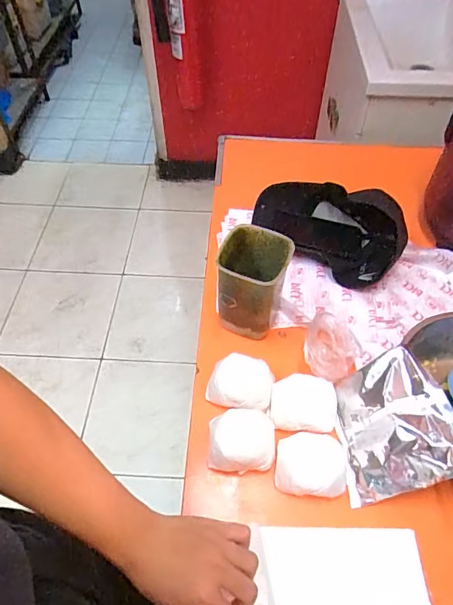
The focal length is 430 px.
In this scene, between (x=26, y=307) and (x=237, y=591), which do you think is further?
(x=26, y=307)

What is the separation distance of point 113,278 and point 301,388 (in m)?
1.362

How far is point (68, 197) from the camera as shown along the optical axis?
209.0 centimetres

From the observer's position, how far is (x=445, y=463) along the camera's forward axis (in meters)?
0.485

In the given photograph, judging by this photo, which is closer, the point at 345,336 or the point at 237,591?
the point at 237,591

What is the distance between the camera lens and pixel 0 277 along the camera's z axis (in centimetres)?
182.0

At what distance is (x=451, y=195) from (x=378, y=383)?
391mm

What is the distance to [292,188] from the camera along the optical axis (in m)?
0.840

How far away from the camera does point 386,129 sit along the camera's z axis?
1.285 metres

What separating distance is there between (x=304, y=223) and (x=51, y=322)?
3.891ft

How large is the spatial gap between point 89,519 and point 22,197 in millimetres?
2018

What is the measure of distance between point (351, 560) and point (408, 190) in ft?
3.740

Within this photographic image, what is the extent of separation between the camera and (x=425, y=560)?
1.648ft

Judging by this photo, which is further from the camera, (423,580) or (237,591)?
(423,580)

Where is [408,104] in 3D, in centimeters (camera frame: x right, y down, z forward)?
(51.1, -55.4, 123.3)

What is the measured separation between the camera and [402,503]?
0.533 m

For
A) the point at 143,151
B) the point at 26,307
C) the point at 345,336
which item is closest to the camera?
the point at 345,336

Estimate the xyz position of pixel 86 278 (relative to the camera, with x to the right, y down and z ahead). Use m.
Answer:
(-0.578, -0.096, 1.803)

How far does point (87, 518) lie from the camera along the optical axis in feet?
1.212

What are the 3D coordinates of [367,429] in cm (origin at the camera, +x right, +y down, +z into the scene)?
(18.0, 16.3, 55.0)

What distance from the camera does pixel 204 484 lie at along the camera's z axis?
555 millimetres

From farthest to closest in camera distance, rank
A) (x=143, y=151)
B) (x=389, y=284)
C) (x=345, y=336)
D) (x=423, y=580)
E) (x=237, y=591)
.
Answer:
(x=143, y=151) → (x=389, y=284) → (x=345, y=336) → (x=423, y=580) → (x=237, y=591)

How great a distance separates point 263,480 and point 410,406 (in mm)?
207
